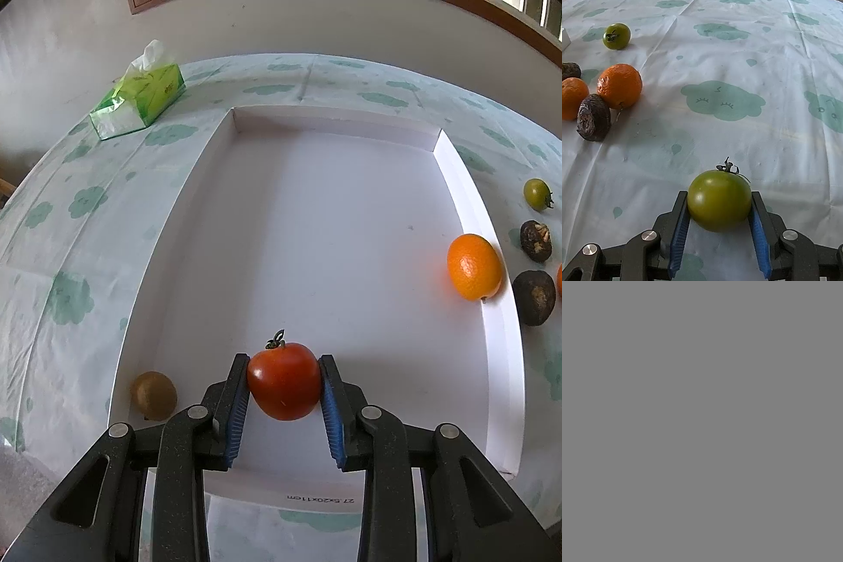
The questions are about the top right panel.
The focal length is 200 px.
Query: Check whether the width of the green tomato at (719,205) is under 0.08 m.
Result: yes
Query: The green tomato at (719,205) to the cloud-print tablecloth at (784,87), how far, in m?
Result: 0.136
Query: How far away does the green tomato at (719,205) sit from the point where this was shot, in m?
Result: 0.097
